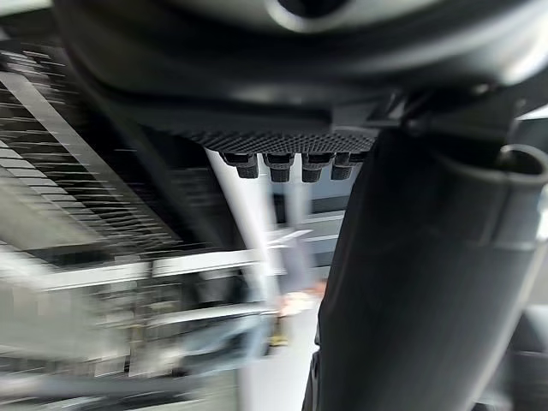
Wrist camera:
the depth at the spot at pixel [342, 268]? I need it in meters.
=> 0.061 meters or so.
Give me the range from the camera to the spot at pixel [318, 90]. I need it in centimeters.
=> The spot at pixel [318, 90] sits about 4.9 centimeters away.
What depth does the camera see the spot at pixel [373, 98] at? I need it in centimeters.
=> Close to 4.9 centimeters.
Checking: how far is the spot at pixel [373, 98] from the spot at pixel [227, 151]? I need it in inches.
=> Roughly 2.5 inches.
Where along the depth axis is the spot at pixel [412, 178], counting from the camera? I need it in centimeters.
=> 4.9 centimeters, roughly.
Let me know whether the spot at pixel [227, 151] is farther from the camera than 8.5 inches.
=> no
